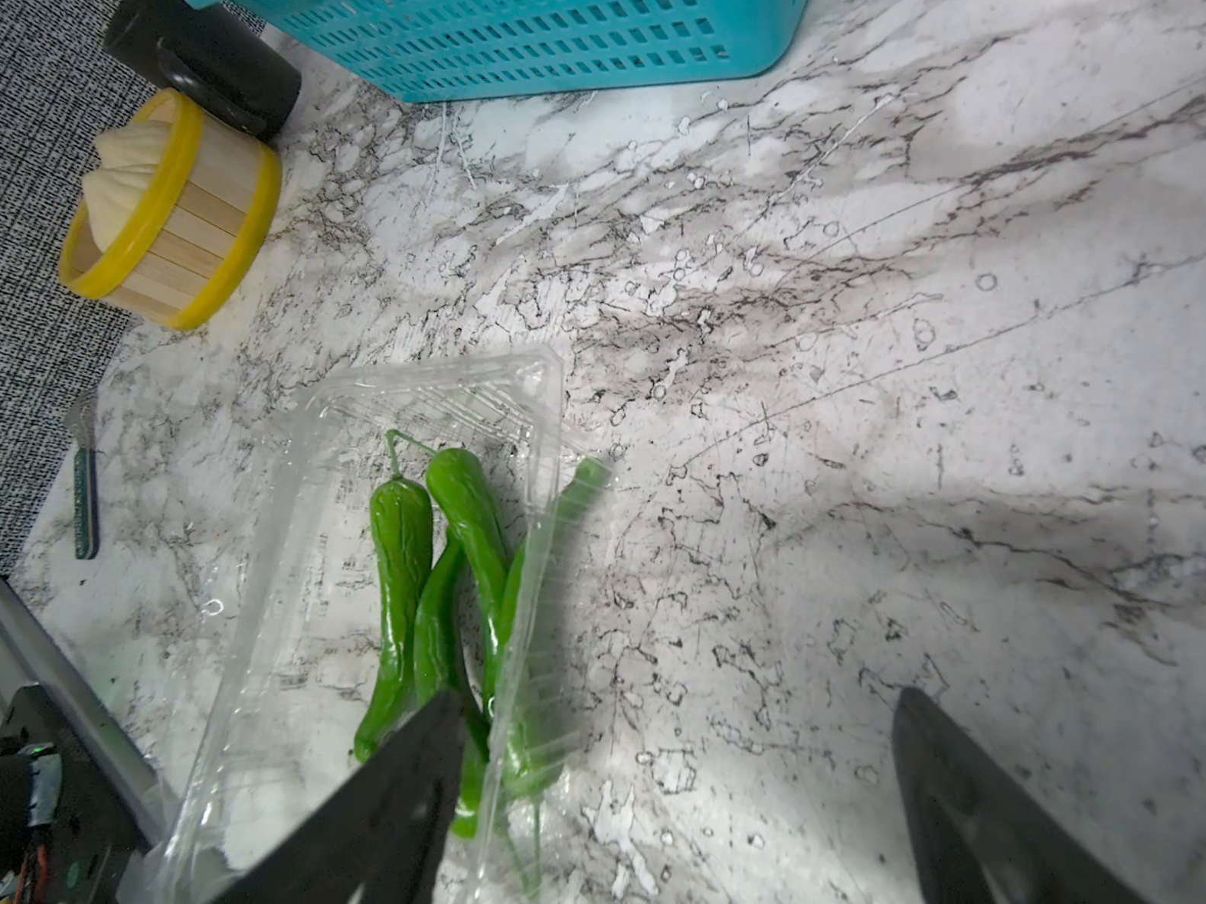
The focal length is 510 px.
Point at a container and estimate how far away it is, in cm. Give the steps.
Position in the image: (178, 258)
Edge pixels: (120, 307), (229, 128)
Size in the image = sqrt((229 - 120)**2 + (307 - 128)**2) = 210 px
Physical size ~ 15.1 cm
Depth = focal length * physical size / size in the image = 510 * 15.1 / 210 = 36.7 cm
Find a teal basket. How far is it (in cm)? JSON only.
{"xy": [429, 40], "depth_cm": 26.1}
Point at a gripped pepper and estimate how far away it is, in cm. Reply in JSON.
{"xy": [398, 500], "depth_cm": 20.5}
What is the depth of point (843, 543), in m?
0.154
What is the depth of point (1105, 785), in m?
0.115
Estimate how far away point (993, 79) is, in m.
0.174
